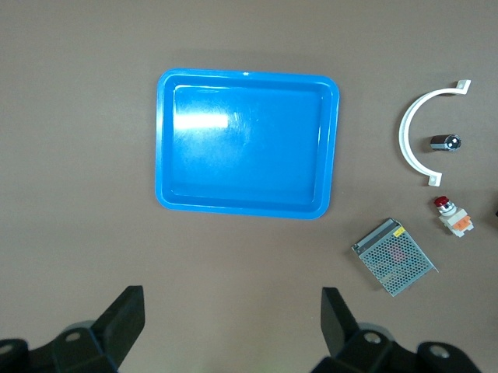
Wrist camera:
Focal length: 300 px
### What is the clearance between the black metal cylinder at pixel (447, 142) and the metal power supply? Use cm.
14.8 cm

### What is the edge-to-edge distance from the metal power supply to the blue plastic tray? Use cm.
9.2 cm

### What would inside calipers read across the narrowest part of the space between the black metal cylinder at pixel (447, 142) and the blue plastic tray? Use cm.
17.9 cm

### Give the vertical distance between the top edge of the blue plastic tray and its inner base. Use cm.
2.8 cm

